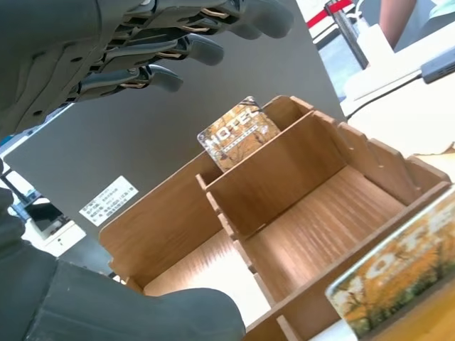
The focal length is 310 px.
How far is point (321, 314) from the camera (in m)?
0.140
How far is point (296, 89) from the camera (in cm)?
37.4
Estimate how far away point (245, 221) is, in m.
0.227
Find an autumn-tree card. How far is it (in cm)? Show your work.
Location: (243, 129)
Edge pixels: (210, 155), (264, 113)
Apparent size = sqrt((264 - 210)^2 + (155 - 113)^2) = 68 px
Physical size ≈ 5.2 cm
Distance from the camera = focal length * physical size / apparent size = 310 * 5.2 / 68 = 23.7 cm
